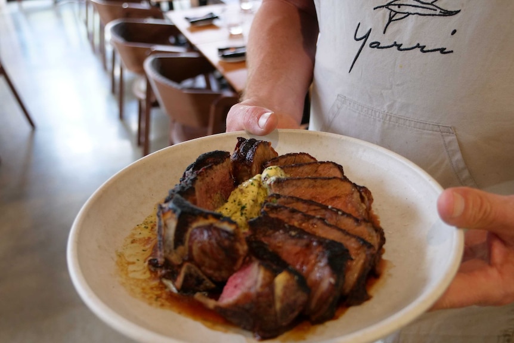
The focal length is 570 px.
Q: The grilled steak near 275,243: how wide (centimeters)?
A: I'd say 17.2 centimeters.
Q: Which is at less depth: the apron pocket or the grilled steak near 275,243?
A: The grilled steak sits closer.
